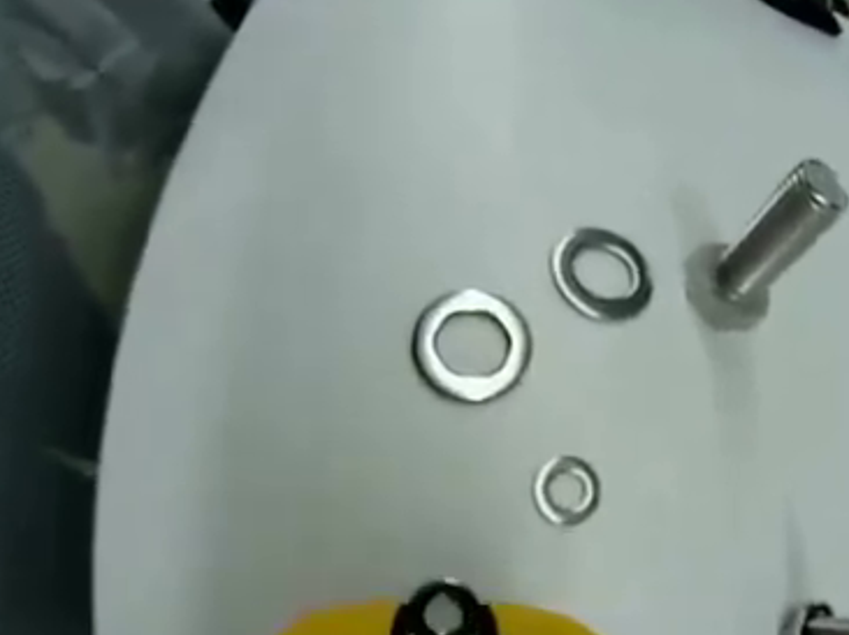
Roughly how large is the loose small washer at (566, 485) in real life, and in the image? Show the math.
True size ~ 1.9 cm
Endpoints: (566, 457), (566, 524)
Size in the image = 524 - 457 = 67 px
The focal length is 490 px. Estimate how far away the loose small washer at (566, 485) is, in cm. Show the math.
Depth = focal length * true size / size in the image = 490 * 1.9 / 67 = 13.9 cm
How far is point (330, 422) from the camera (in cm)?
13.8
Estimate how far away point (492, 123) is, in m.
0.18
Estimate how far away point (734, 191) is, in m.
0.17
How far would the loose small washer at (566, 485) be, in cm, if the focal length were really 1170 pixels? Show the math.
Depth = focal length * true size / size in the image = 1170 * 1.9 / 67 = 33.2 cm
